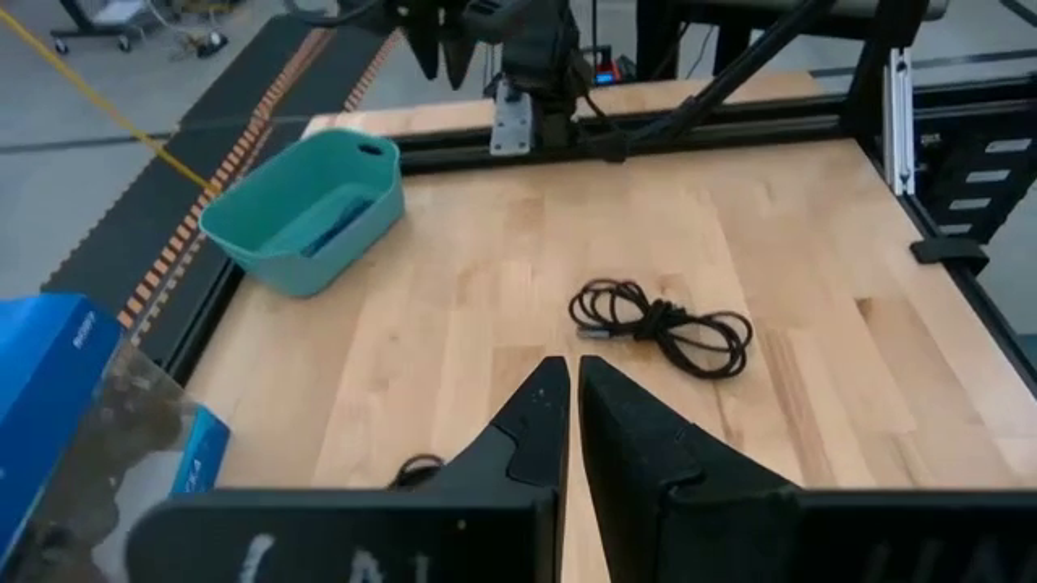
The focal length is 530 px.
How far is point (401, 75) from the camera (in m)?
2.742
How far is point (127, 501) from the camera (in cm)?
34.2
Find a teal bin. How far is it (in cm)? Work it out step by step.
Pixel: (297, 221)
Edges: (243, 267), (385, 139)
Size in pixels = sqrt((385 - 243)^2 + (267 - 139)^2) = 191 px
Actual size ≈ 21.4 cm
Depth = focal length * actual size / size in pixels = 530 * 21.4 / 191 = 59.4 cm
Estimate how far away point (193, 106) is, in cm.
284.1
